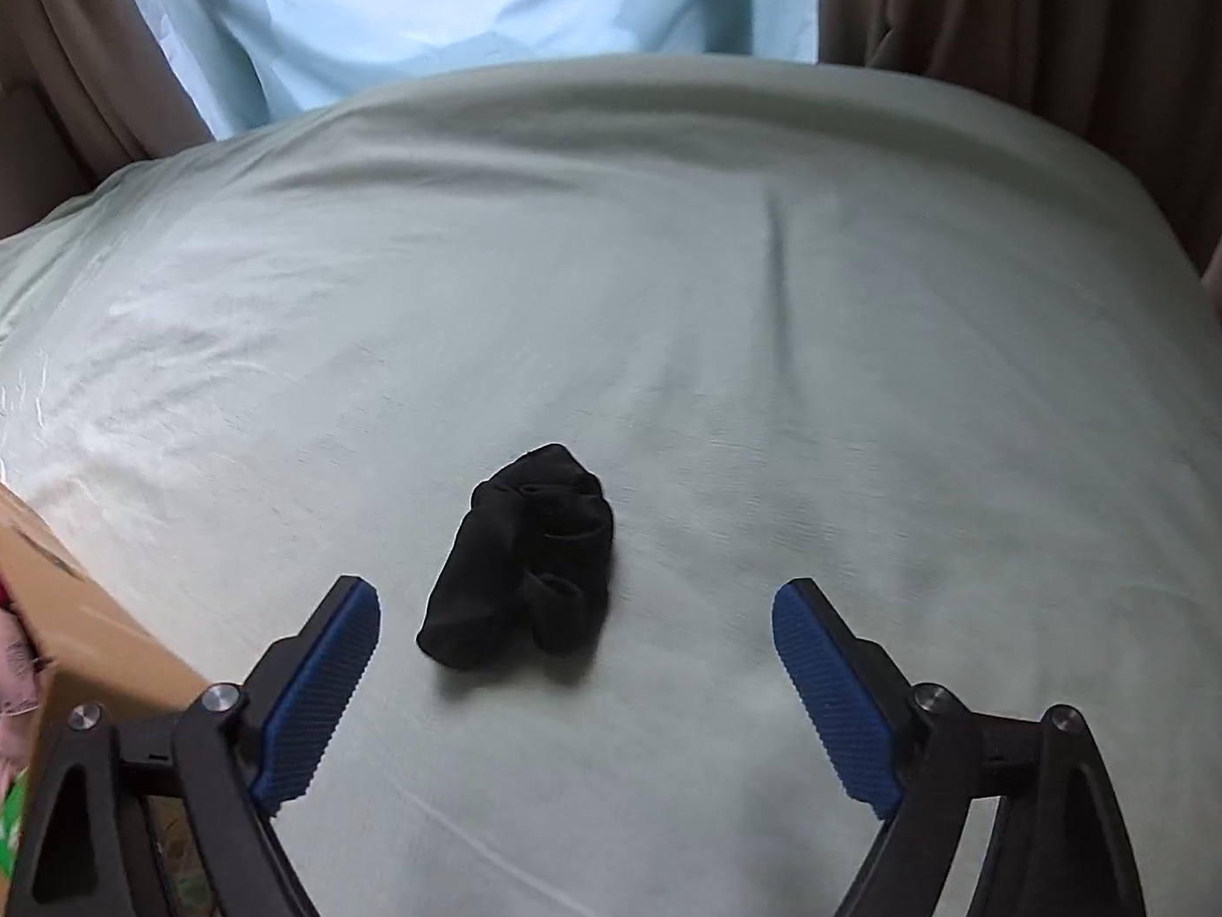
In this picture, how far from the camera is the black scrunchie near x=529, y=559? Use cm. approx. 16.4 cm
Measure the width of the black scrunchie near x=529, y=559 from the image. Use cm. approx. 5.3 cm
